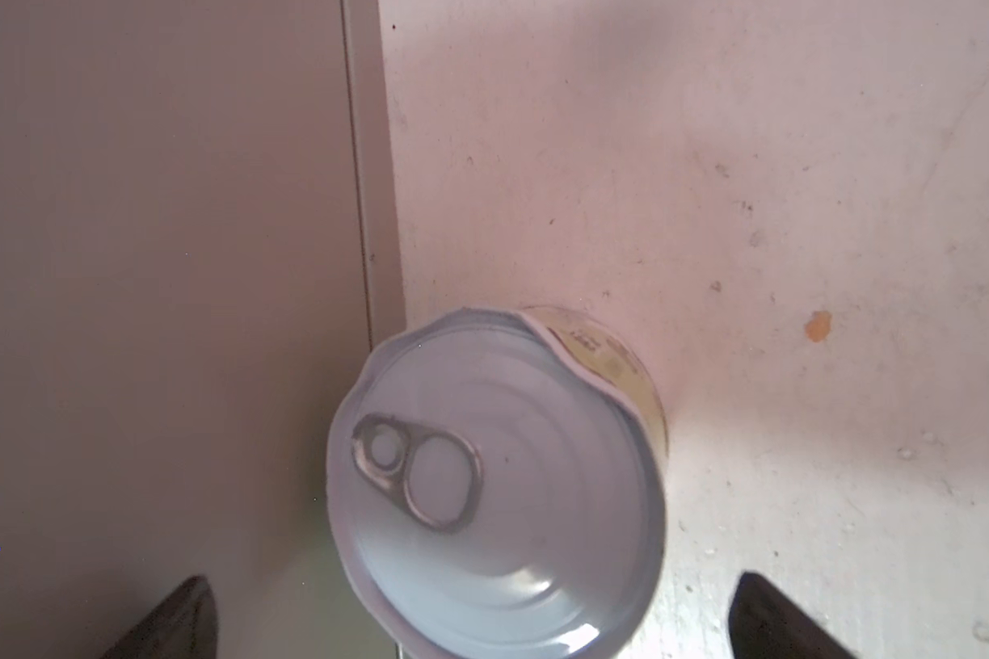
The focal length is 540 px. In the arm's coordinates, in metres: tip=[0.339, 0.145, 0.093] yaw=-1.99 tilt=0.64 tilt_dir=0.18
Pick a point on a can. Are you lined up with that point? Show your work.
Can: at (498, 433)
Spot straight below the gripper: (498, 555)
Offset right in the image ≈ 0.001 m
Offset up in the image ≈ 0.025 m
Image right, in the arm's axes = (cos(yaw), sin(yaw)) = (cos(-1.99), sin(-1.99)) = (-0.407, -0.913)
Image up, in the arm's axes = (-sin(yaw), cos(yaw)) = (0.913, -0.407)
Move = offset right · image right + offset up · image up = 0.001 · (-0.407, -0.913) + 0.025 · (0.913, -0.407) = (0.022, -0.011) m
Target = tip + move = (0.339, 0.145) + (0.022, -0.011) = (0.361, 0.134) m
Distance to move = √(0.022² + (-0.011)²) = 0.025 m
Lined up (within 0.02 m)? 0.025 ≥ 0.02, so no
